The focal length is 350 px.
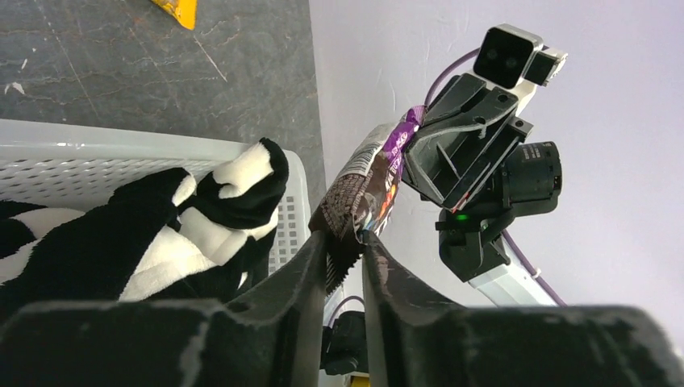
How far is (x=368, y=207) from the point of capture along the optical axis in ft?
0.493

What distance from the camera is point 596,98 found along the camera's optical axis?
26.38 inches

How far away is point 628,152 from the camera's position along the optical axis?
2.196ft

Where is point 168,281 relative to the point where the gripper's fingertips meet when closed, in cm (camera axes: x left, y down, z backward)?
(10.3, 3.2, -5.3)

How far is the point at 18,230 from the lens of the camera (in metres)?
0.183

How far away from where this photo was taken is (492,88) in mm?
280

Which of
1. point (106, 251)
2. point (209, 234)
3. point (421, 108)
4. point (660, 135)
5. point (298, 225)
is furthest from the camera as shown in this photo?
point (660, 135)

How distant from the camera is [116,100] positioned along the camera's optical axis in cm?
29.5

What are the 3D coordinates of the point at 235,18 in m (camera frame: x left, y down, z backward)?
(0.153, -0.239, -0.472)

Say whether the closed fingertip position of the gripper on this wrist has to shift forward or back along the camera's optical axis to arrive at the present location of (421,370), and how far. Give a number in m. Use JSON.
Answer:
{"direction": "back", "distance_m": 0.110}

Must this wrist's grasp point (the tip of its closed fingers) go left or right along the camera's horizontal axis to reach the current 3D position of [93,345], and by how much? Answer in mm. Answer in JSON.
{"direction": "left", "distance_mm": 21}

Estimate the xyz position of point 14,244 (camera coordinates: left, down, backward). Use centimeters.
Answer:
(17.1, 2.6, -17.8)

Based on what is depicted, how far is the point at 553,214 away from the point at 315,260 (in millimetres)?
758

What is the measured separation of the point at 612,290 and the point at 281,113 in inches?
29.75

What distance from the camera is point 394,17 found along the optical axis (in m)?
0.744

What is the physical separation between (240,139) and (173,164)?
240 mm

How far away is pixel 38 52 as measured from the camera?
0.239 m

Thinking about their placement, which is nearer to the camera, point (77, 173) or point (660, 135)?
point (77, 173)

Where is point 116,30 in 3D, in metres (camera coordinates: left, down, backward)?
(0.199, -0.142, -0.298)

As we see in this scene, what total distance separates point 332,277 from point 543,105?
0.716m

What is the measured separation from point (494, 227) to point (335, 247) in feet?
0.894

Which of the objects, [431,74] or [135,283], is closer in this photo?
[135,283]

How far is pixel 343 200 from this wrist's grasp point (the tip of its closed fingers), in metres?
0.016

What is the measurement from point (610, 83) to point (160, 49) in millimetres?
761

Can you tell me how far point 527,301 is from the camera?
0.412 meters

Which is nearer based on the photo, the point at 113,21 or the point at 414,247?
the point at 113,21

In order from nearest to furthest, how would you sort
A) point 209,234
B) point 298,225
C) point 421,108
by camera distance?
1. point 421,108
2. point 209,234
3. point 298,225
